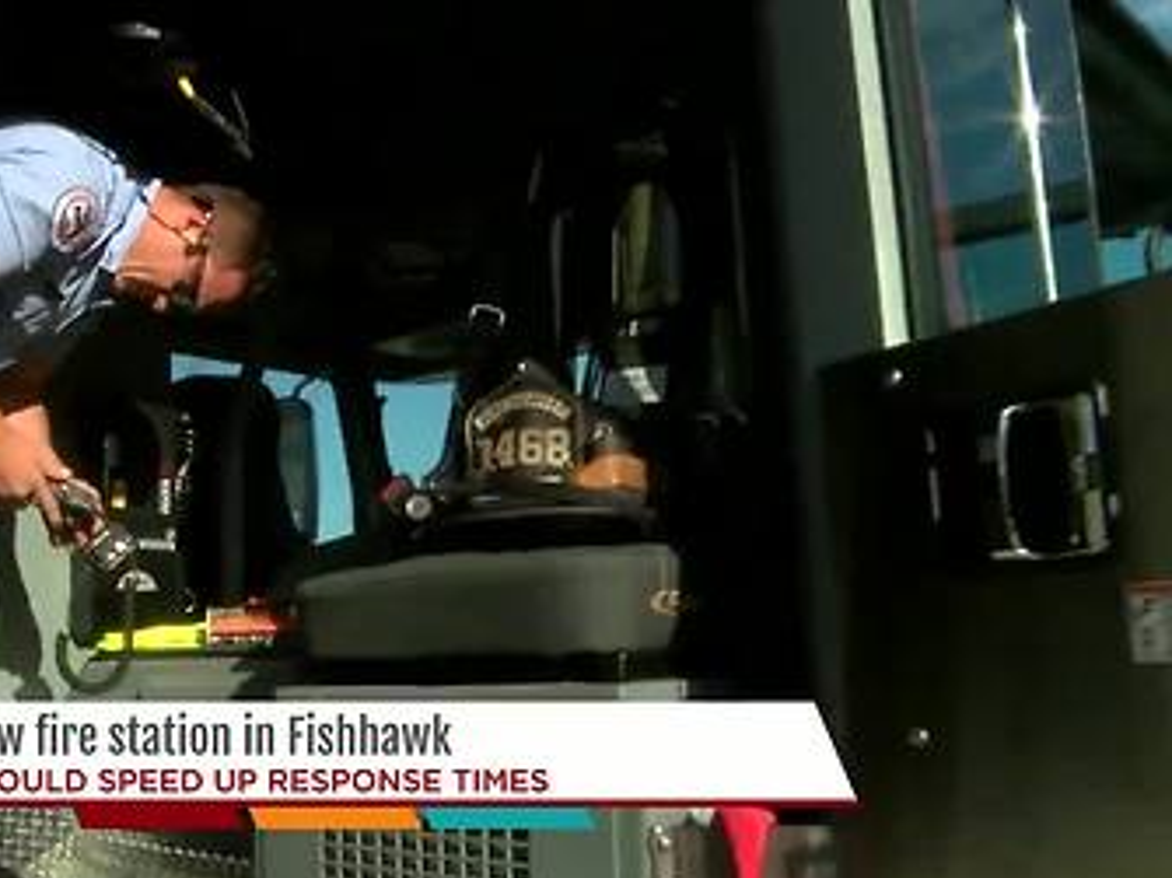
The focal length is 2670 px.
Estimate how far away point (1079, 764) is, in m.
3.032
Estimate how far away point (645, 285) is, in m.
4.078
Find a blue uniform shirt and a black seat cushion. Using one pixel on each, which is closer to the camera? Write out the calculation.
Blue uniform shirt: pixel (40, 229), depth ≈ 410.4 cm
Black seat cushion: pixel (495, 606), depth ≈ 349.9 cm
Depths: 349.9 < 410.4
Closer to the camera: black seat cushion
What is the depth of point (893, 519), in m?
3.225
